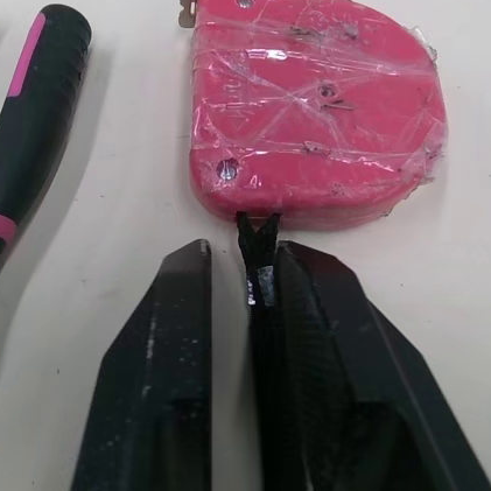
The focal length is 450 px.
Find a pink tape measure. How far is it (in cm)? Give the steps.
Location: (313, 99)
Edge pixels: (191, 105), (446, 116)
Size in the image = sqrt((446 - 191)**2 + (116 - 105)**2) = 255 px
Real size ~ 5.7 cm
Depth = focal length * real size / size in the image = 450 * 5.7 / 255 = 10.1 cm
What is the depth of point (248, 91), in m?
0.10
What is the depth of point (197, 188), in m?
0.10
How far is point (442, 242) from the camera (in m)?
0.11
